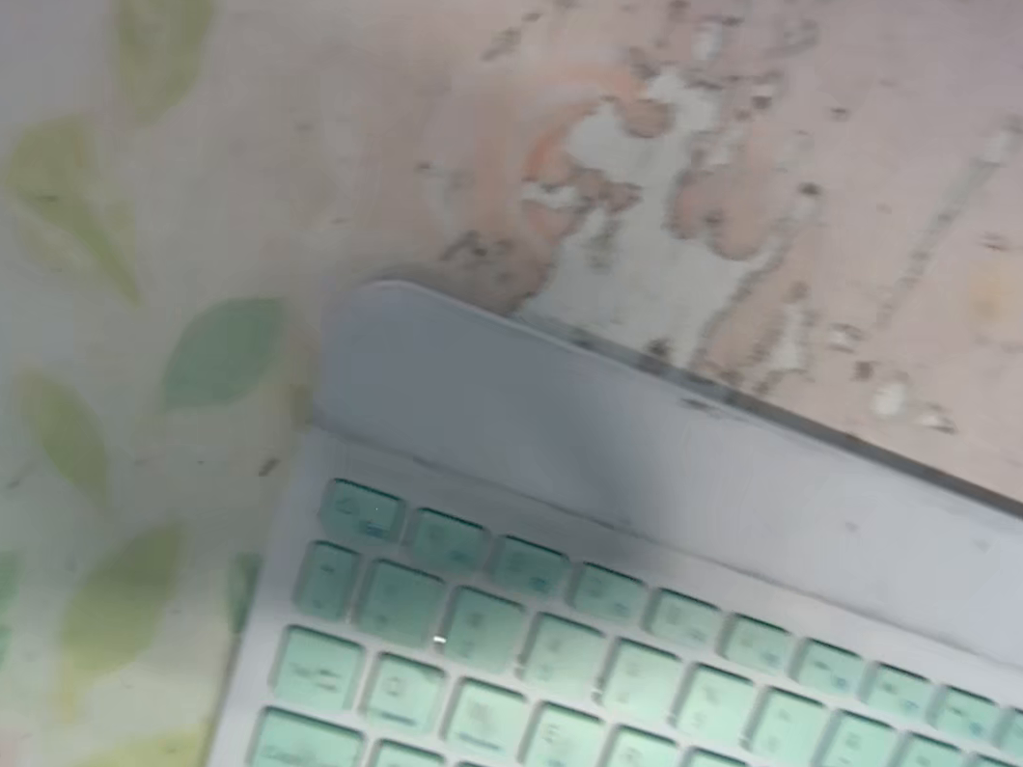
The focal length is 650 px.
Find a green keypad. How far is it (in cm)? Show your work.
Location: (488, 619)
Endpoints: (471, 666), (494, 596)
Apparent size = √((494 - 471)² + (666 - 596)²) = 74 px
Physical size ≈ 1.5 cm
Distance from the camera = focal length × physical size / apparent size = 650 × 1.5 / 74 = 13.2 cm
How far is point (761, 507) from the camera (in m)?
0.133
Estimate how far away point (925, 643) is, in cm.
14.0
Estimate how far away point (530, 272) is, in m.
0.122
